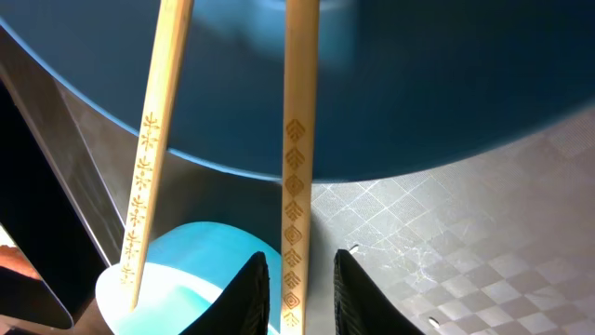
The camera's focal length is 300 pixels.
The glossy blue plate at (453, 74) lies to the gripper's right.
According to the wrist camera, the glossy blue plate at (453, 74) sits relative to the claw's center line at 6.0 centimeters up.
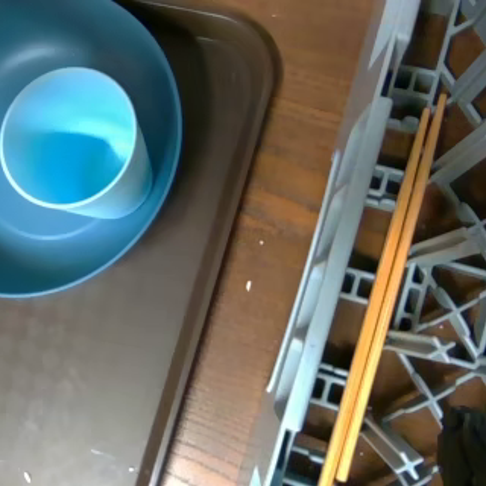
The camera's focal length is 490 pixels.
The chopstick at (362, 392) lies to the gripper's right.
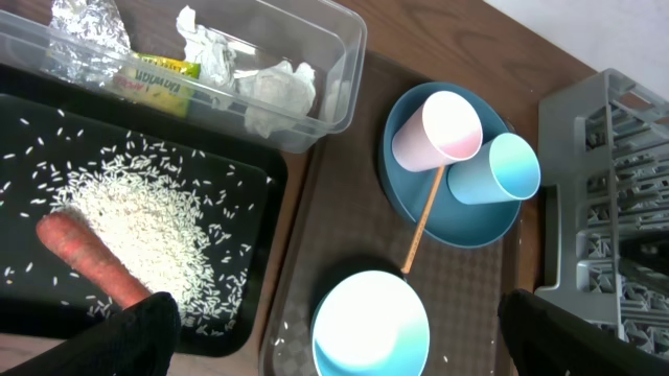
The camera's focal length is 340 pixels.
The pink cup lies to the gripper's right.
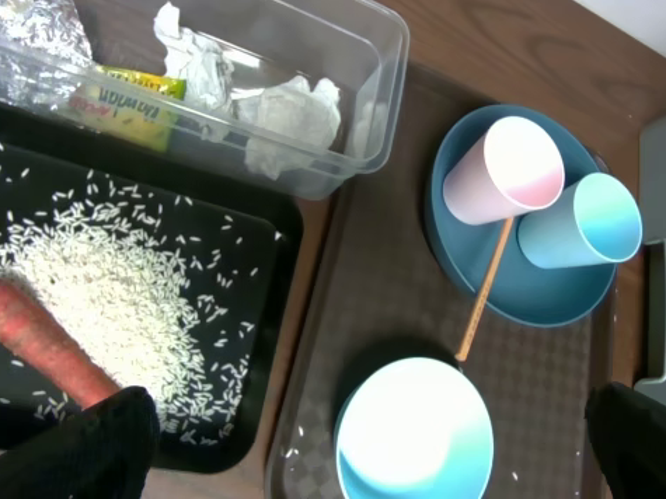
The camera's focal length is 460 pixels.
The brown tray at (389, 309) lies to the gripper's right.
